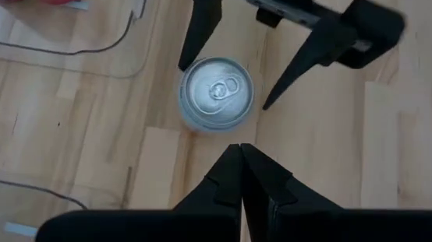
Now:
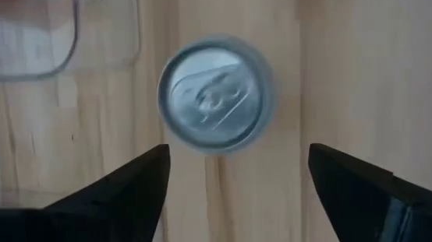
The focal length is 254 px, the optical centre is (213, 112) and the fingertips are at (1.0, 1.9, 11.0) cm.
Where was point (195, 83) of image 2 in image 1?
[212, 79]
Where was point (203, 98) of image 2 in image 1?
[215, 88]
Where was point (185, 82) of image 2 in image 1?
[205, 77]
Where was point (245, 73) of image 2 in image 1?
[242, 82]
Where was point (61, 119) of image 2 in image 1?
[54, 107]
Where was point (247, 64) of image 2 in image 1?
[245, 77]
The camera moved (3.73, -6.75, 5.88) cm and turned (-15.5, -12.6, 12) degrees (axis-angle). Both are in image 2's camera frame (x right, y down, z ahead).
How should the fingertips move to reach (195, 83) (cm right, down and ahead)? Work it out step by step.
In image 1: (212, 79)
Lens distortion: small
Corrected for the turn = (212, 79) rotated by (15.5, 12.6, -12) degrees = (255, -2)
Parallax in y = -2 - 83 = -85 px
Pixels from centre = -2 - 112 = -114 px
Depth = (focal length · move down - pixels from centre · move ahead) / parallax = (254 · (-6.75) - (-114) · 5.88) / (-85) = (-1714.5 - (-670.32)) / (-85) = -1044.18 / (-85) = 12.3 cm
Right of the camera = (x - centre x) · depth / focal length = (195 - 213) · 12.3 / 254 = -0.9 cm
Down from the camera = (y - centre y) · depth / focal length = (83 - 112) · 12.3 / 254 = -1.4 cm
From the fingertips = (right, down, depth) - fingertips = (-0.9, -1.4, 12.3) - (1.0, 1.9, 11.0) = (-1.9, -3.3, 1.3) cm
Between the fingers? no
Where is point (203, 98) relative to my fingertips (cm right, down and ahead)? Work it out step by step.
In image 1: (215, 88)
Lens distortion: small
Corrected for the turn = (215, 88) rotated by (15.5, 12.6, -12) degrees = (261, 8)
Parallax in y = 8 - 98 = -90 px
Pixels from centre = 8 - 112 = -104 px
Depth = (focal length · move down - pixels from centre · move ahead) / parallax = (254 · (-6.75) - (-104) · 5.88) / (-90) = (-1714.5 - (-611.52)) / (-90) = -1102.98 / (-90) = 12.3 cm
Right of the camera = (x - centre x) · depth / focal length = (203 - 213) · 12.3 / 254 = -0.5 cm
Down from the camera = (y - centre y) · depth / focal length = (98 - 112) · 12.3 / 254 = -0.7 cm
From the fingertips = (right, down, depth) - fingertips = (-0.5, -0.7, 12.3) - (1.0, 1.9, 11.0) = (-1.5, -2.6, 1.3) cm
Between the fingers? no
